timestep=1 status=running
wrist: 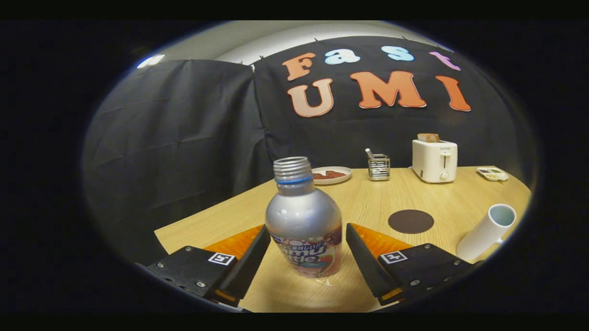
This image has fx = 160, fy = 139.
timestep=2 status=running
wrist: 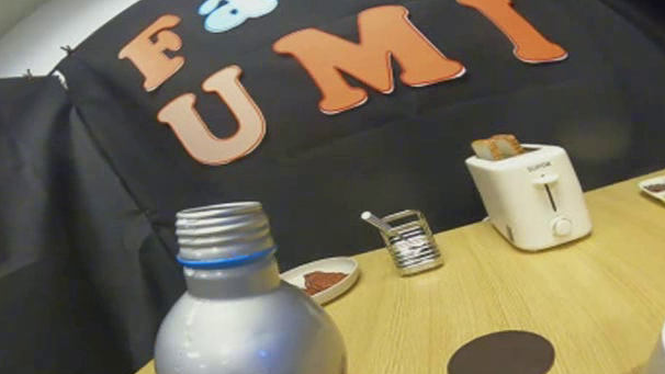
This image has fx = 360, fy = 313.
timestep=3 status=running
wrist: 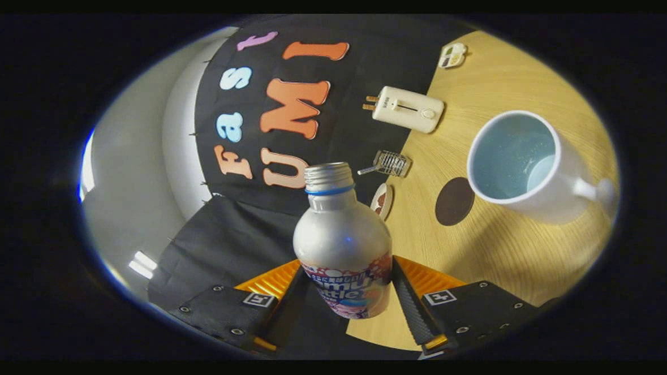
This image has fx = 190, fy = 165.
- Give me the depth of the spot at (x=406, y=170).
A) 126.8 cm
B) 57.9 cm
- B
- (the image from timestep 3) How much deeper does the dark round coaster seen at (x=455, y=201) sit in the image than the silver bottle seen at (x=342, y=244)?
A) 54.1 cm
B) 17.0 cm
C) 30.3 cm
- B
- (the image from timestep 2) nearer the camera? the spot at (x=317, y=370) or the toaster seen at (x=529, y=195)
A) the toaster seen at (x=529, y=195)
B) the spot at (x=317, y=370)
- B
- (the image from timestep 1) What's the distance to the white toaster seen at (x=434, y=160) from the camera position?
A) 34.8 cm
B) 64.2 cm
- A
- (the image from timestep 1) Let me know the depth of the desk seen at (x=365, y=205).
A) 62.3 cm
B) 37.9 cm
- B
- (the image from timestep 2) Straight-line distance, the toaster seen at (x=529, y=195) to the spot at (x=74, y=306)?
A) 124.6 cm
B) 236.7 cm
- A
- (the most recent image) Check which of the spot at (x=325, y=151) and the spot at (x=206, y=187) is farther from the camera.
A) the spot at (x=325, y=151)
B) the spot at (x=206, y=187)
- B
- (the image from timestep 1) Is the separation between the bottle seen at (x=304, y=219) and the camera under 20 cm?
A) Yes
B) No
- A
